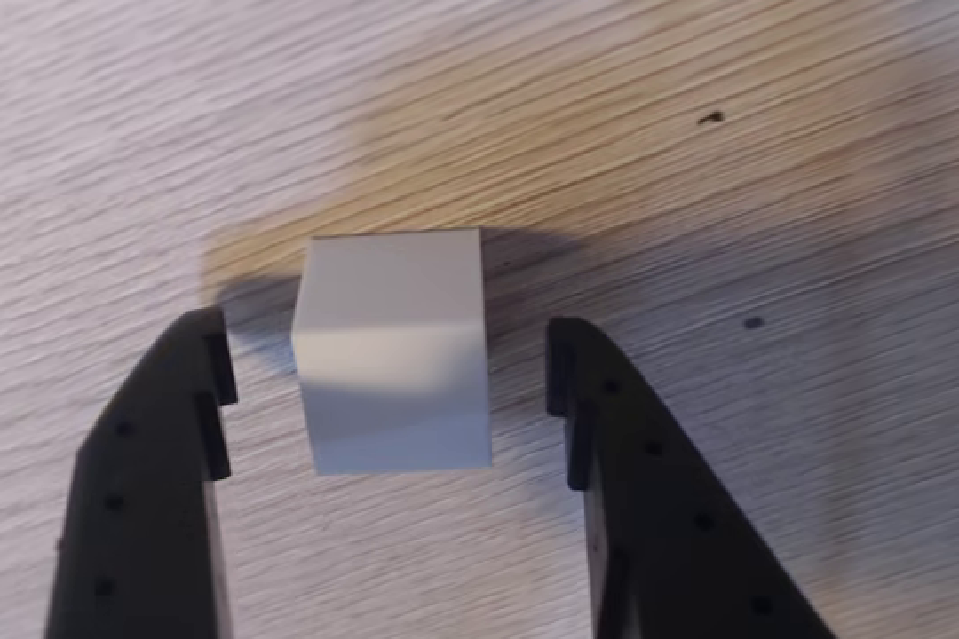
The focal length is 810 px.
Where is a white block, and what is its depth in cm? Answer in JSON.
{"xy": [395, 352], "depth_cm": 10.7}
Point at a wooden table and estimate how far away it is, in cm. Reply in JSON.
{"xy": [748, 70], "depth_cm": 12.0}
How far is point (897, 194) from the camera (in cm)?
12.9
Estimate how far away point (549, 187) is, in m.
0.127
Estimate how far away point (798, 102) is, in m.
0.122
